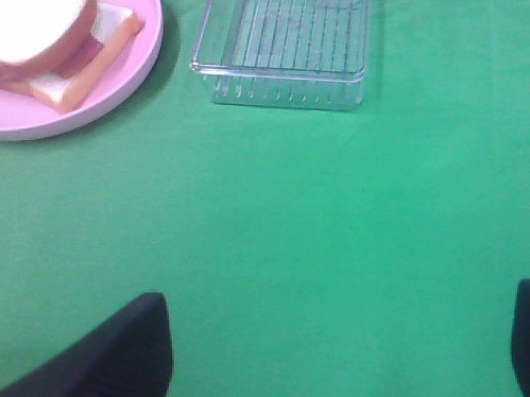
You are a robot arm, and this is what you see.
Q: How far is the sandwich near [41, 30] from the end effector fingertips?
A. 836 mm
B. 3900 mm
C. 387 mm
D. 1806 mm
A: C
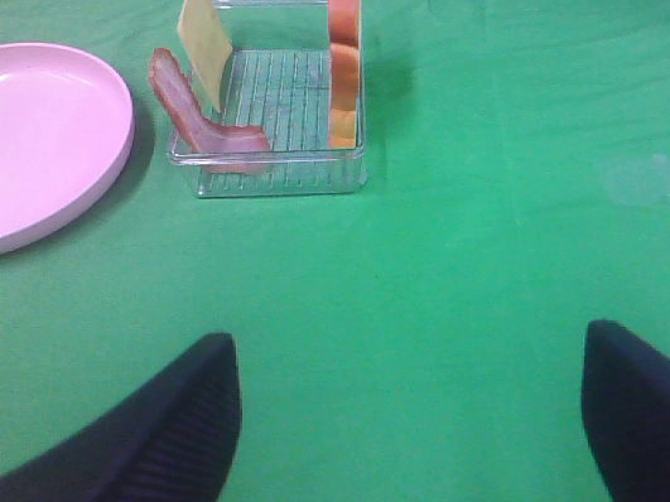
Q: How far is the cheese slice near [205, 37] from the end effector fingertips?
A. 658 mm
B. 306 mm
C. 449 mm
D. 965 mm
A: C
